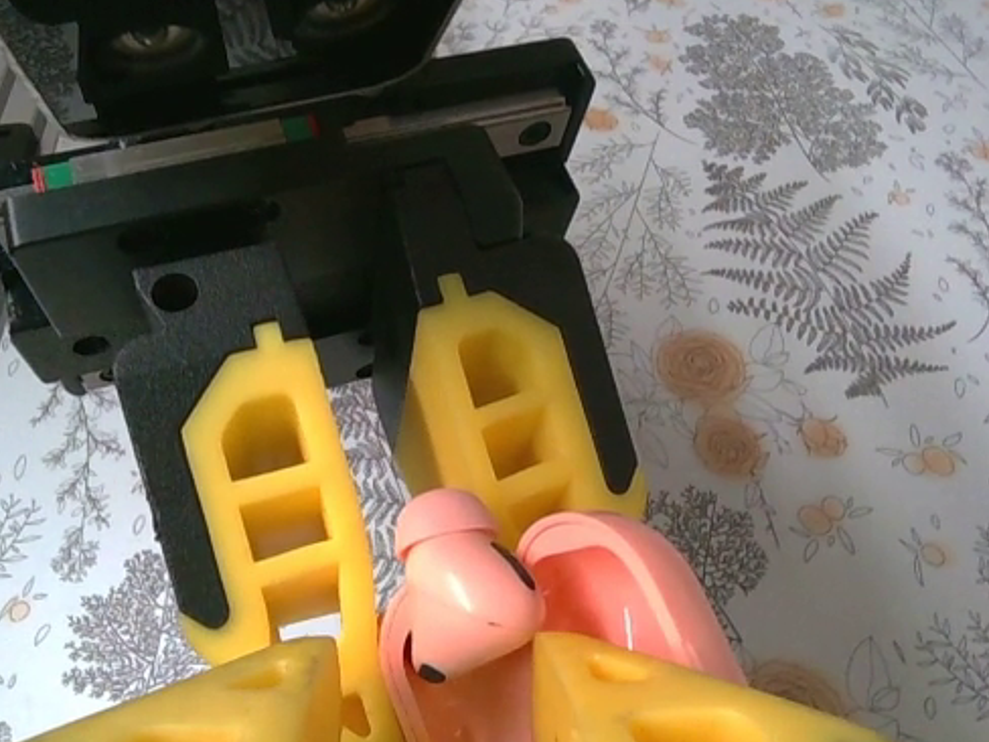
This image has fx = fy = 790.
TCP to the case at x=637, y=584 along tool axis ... 0.008 m
